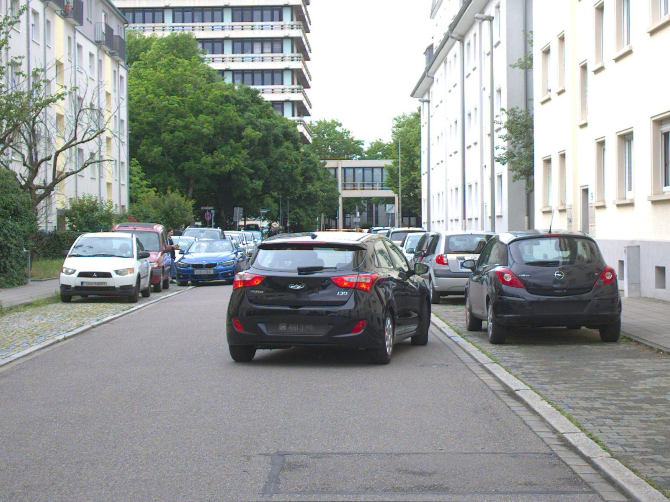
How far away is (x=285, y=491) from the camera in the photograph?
819 centimetres

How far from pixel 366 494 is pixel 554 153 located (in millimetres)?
33766

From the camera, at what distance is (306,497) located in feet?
26.6

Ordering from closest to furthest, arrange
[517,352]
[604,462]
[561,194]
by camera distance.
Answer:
1. [604,462]
2. [517,352]
3. [561,194]

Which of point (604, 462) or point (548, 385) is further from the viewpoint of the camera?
point (548, 385)

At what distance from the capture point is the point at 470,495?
8.11 metres

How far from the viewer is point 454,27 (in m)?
75.1

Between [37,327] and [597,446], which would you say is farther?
[37,327]

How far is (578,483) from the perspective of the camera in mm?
8520

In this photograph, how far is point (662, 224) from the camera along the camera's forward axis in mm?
26495

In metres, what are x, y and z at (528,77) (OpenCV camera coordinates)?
(6.65, -5.93, 49.20)

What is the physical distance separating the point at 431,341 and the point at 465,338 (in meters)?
1.69

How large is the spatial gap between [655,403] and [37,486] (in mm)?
5730

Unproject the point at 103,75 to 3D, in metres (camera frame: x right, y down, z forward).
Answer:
(-12.89, -9.67, 79.80)

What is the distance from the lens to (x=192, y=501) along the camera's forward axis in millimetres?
7897

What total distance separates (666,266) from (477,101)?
1514 inches

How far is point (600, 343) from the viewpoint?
18.3 m

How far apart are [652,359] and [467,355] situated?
2.14 m

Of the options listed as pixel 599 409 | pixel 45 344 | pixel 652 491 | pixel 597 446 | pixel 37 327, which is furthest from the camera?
pixel 37 327

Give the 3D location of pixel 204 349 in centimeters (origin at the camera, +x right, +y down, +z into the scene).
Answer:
(-162, 121, 1788)

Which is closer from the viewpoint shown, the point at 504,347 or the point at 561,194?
the point at 504,347

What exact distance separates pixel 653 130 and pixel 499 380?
14071 millimetres

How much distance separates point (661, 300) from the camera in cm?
2597
